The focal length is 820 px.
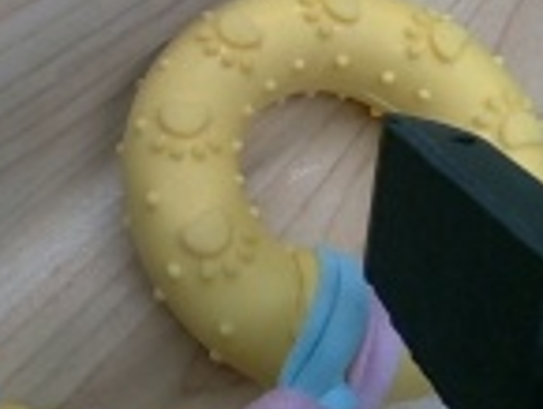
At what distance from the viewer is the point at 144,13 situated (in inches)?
5.89

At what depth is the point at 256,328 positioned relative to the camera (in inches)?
4.61

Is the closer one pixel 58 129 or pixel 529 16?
pixel 58 129

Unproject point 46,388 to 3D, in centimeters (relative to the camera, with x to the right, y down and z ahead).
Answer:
(-3.5, 2.9, 12.6)

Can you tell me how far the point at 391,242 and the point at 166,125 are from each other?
0.125ft

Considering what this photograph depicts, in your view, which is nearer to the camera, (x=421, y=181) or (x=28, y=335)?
(x=421, y=181)

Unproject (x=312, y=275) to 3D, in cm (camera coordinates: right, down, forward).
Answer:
(0.5, 1.0, 12.0)

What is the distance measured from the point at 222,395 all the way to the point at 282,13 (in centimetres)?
6.2

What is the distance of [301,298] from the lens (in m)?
0.118

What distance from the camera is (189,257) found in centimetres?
11.8

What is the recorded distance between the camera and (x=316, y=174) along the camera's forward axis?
5.79 inches

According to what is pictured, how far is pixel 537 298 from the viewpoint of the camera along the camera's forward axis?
0.251 ft

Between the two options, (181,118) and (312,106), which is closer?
(181,118)

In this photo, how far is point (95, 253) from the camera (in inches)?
5.27

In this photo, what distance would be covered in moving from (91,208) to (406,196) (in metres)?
0.061

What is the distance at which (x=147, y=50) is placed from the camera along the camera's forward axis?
14.7 cm

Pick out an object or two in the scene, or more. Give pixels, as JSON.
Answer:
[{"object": "ring", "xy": [211, 223]}]
